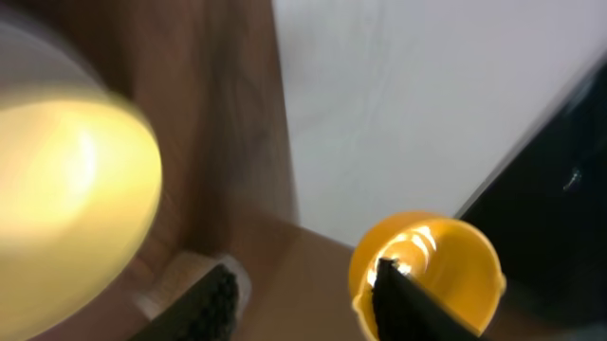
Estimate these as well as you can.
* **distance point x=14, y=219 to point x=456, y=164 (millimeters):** 517
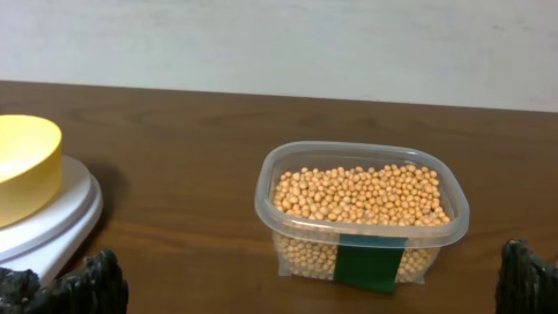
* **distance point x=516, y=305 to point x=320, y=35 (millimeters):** 534
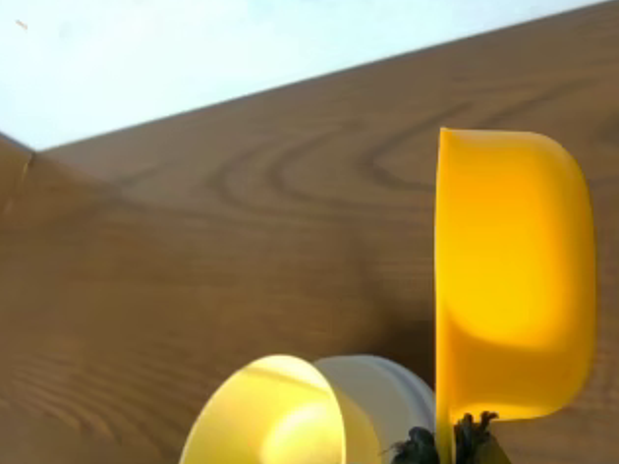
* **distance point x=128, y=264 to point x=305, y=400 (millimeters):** 380
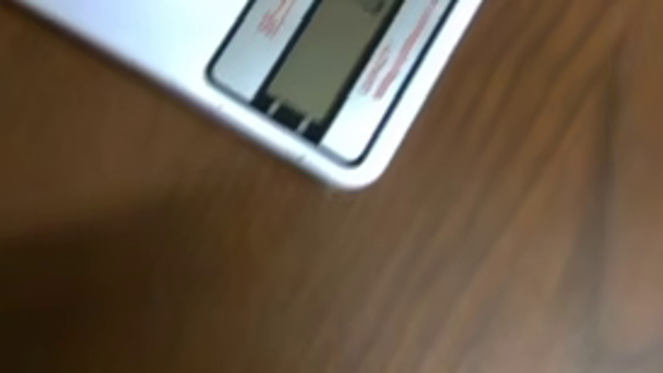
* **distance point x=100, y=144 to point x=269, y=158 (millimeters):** 56
